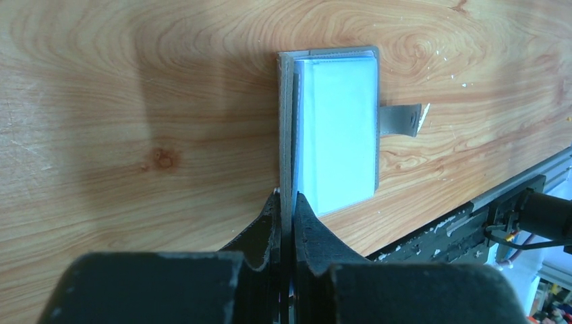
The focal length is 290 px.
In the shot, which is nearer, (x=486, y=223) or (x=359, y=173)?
(x=359, y=173)

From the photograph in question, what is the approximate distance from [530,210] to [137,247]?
1.675 ft

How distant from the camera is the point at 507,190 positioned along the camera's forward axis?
0.416 m

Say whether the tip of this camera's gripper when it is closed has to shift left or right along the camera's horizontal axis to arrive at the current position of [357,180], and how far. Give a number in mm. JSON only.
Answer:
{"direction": "right", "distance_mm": 48}

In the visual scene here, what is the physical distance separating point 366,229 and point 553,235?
0.348 metres

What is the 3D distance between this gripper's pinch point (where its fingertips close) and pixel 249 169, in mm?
29

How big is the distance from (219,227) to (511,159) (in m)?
0.423

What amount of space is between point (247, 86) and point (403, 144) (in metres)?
0.150

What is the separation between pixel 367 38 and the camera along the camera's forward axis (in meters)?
0.189

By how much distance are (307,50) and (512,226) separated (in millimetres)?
446

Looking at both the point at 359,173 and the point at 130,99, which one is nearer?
the point at 130,99

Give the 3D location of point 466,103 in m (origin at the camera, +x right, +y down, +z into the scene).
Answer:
(0.173, -0.061, 0.286)

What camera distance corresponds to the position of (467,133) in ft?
0.996

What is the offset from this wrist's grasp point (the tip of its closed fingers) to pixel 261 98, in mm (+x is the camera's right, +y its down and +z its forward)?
(-15, -53, 6)

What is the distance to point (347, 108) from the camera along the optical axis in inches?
7.26

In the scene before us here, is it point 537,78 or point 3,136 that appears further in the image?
point 537,78

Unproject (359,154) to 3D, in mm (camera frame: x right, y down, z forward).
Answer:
(47, -7, 201)

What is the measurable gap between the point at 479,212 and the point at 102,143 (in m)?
0.428

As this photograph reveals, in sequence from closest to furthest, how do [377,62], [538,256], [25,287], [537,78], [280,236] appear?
[280,236]
[25,287]
[377,62]
[537,78]
[538,256]

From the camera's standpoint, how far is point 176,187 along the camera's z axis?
14.1cm

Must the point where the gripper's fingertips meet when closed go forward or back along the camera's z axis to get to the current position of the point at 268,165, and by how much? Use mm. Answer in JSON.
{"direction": "forward", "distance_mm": 19}

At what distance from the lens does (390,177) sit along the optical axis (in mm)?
242

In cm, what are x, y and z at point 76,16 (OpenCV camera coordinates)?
(-7.8, -5.4, 10.4)

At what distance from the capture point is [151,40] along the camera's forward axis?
11.9 cm

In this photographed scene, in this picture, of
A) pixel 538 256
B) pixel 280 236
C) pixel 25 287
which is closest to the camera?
pixel 280 236

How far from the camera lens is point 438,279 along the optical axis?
33 mm

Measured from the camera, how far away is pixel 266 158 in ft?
0.546
